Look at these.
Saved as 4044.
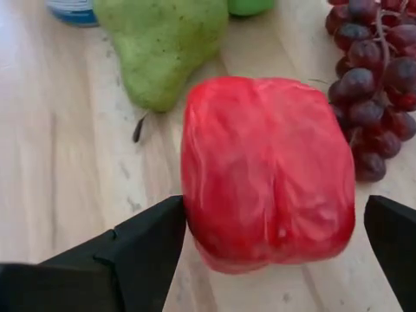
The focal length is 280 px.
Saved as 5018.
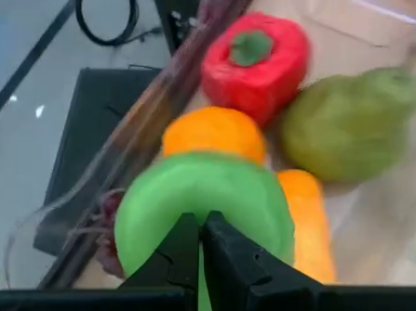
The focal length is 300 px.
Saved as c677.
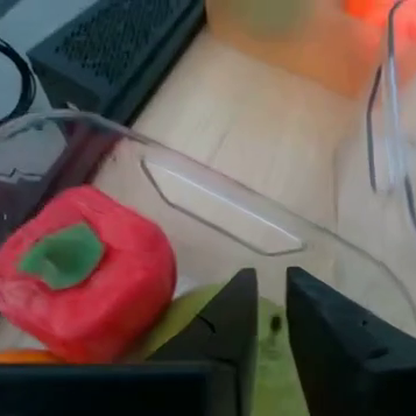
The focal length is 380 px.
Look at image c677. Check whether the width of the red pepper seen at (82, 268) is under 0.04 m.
no

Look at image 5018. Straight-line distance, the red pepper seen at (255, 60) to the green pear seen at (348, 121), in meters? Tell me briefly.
About 0.069 m, straight-line.

